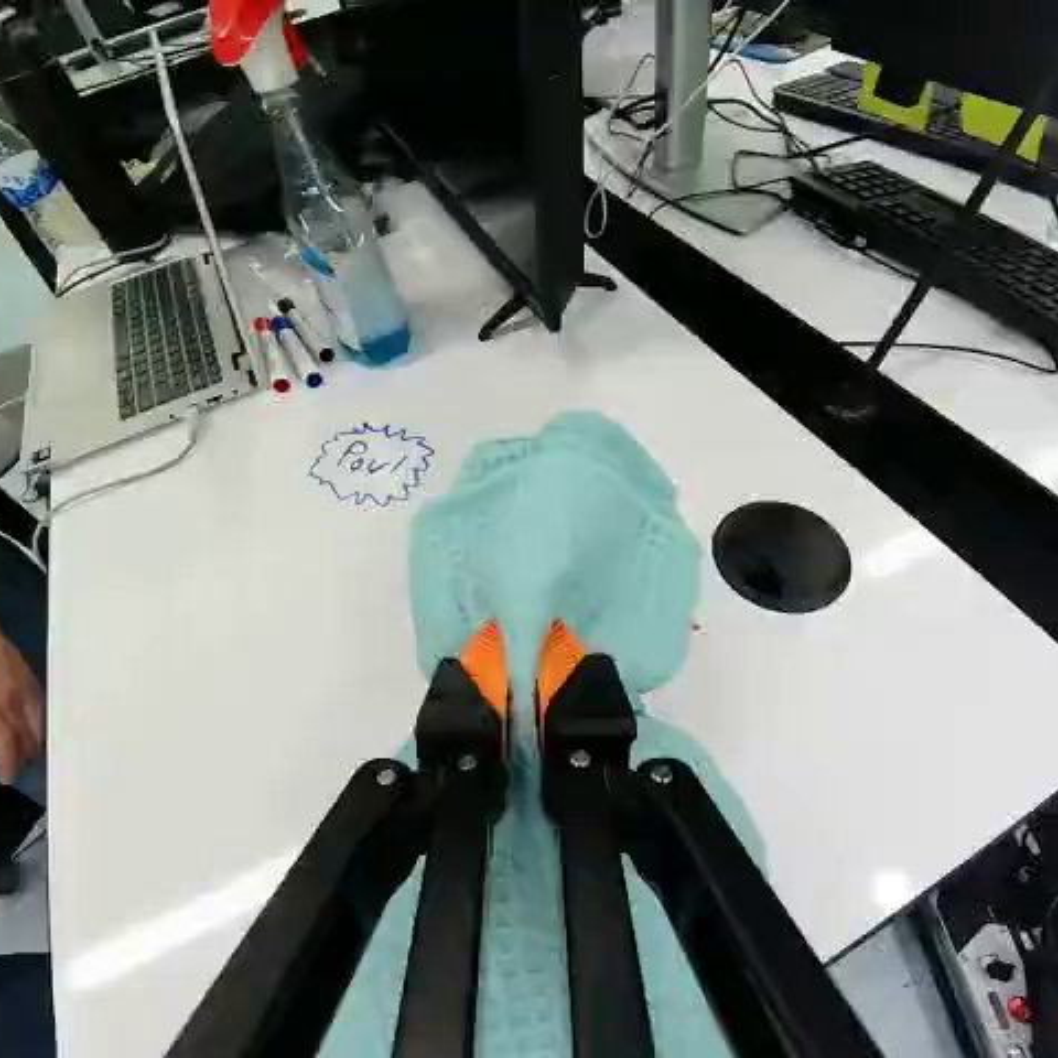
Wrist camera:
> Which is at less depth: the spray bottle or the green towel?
The green towel
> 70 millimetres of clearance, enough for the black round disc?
No
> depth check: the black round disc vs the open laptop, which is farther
The open laptop
